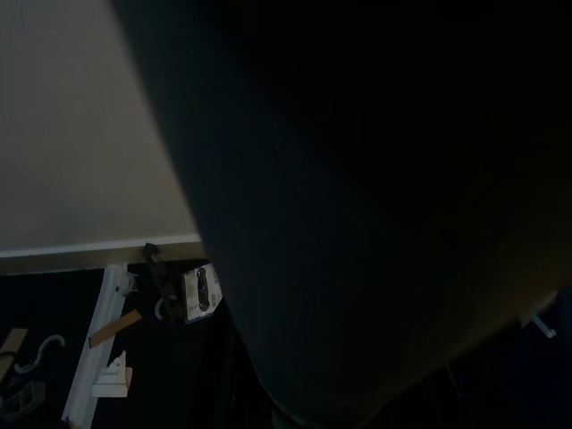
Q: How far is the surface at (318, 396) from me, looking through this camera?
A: Roughly 6.3 cm from the viewpoint.
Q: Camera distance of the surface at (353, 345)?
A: Roughly 6.1 cm from the viewpoint.
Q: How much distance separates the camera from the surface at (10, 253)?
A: 83.2 cm from the camera.
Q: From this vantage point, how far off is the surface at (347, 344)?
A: The camera is 6.1 cm from the surface at (347, 344).
